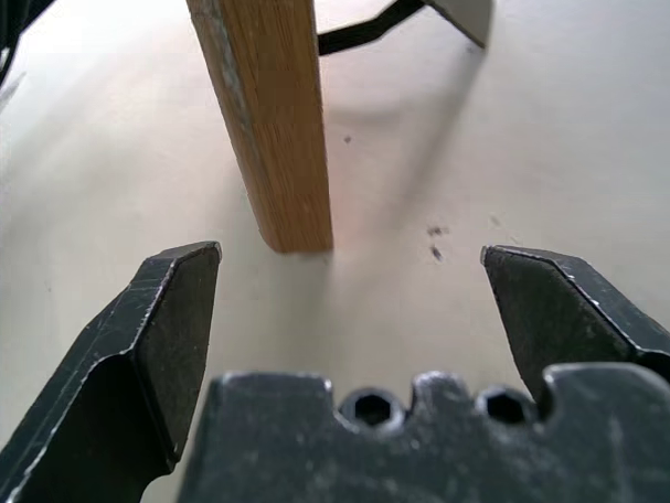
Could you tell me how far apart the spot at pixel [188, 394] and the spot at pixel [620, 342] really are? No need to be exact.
Roughly 7 centimeters
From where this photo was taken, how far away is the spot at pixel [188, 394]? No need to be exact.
Roughly 7 centimeters
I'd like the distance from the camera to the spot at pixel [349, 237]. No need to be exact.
Roughly 15 centimeters
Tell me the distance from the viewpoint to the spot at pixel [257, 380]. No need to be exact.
Roughly 6 centimeters
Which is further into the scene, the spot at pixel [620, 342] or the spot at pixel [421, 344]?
The spot at pixel [421, 344]
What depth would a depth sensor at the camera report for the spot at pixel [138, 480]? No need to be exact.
Roughly 6 centimeters
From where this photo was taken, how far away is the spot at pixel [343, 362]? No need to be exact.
Roughly 12 centimeters
